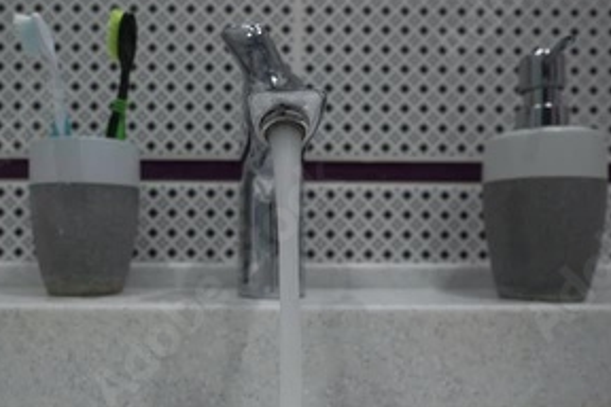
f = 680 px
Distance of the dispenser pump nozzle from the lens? It's 46.5 centimetres away.
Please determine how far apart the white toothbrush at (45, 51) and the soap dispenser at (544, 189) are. Best guess: 34.6 centimetres.
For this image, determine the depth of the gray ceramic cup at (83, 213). Depth: 46.5 centimetres.
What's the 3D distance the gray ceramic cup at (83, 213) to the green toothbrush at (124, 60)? Roughly 11.2 centimetres.
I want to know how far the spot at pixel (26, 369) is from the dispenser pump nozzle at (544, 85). It comes to 39.4 centimetres.
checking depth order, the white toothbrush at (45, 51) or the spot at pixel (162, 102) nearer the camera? The white toothbrush at (45, 51) is closest.
